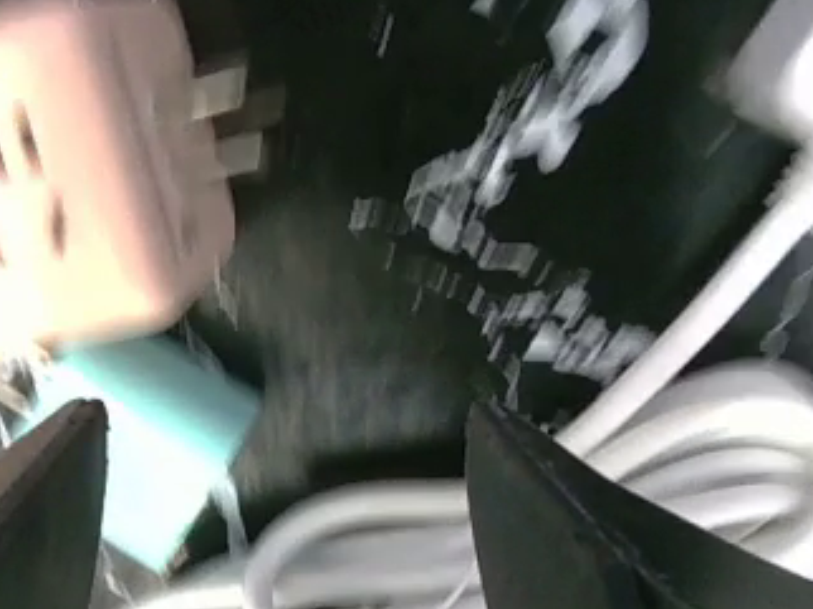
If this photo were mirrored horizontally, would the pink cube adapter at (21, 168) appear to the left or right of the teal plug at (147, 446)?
Right.

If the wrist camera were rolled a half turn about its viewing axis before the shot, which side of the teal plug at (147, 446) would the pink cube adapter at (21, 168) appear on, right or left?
Right.

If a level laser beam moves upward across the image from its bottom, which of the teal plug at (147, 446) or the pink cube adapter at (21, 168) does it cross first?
The teal plug.

